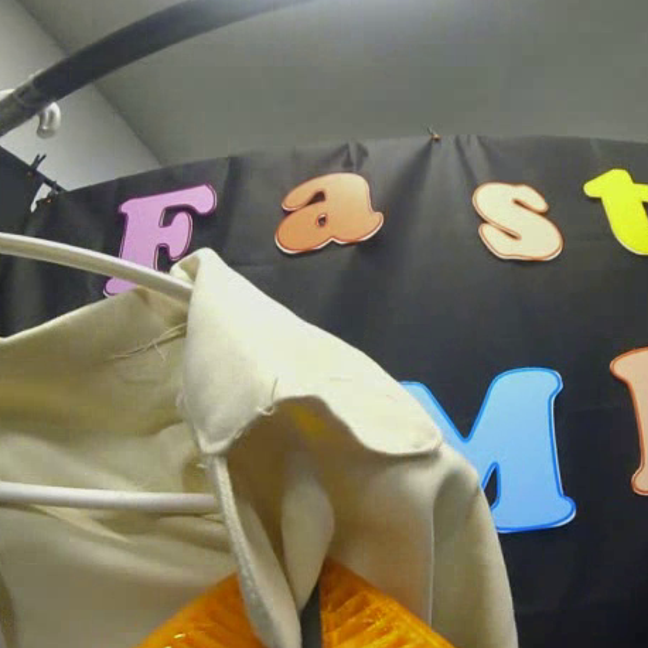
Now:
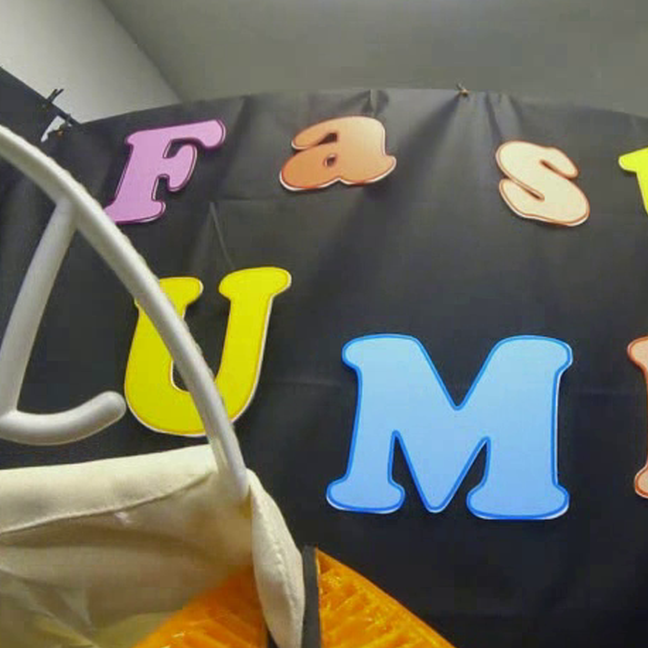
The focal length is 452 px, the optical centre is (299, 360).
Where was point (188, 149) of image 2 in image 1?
[183, 216]
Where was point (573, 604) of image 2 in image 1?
[594, 598]
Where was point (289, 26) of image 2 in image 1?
[253, 74]
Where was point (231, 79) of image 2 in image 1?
[208, 136]
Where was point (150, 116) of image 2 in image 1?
[139, 183]
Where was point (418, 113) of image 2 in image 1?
[396, 164]
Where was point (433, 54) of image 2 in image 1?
[393, 91]
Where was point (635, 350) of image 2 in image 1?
[618, 366]
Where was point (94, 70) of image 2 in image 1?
[72, 133]
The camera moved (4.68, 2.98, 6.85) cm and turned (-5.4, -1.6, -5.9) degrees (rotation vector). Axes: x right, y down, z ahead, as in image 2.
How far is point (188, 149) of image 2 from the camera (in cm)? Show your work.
Match in image 1: (183, 216)
Lens distortion: too large to triangulate
Depth by eye ≈ 89.2 cm
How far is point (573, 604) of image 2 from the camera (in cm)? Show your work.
Match in image 1: (594, 598)
Lens distortion: too large to triangulate
Depth by eye ≈ 47.3 cm
